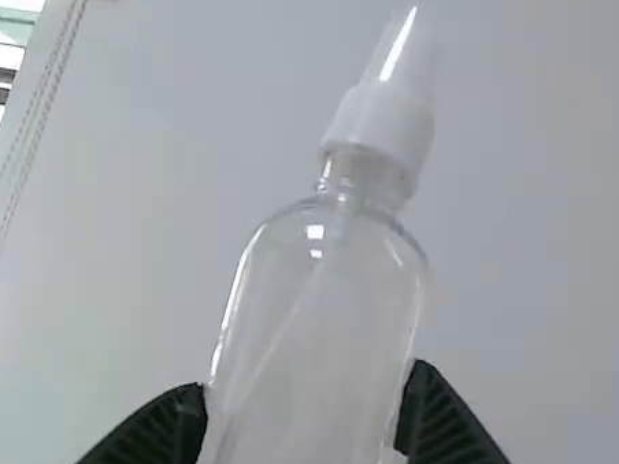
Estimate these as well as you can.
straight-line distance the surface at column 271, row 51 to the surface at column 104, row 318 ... 14.8 inches.
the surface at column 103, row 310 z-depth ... 28.5 inches.
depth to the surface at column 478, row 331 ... 23.6 inches.
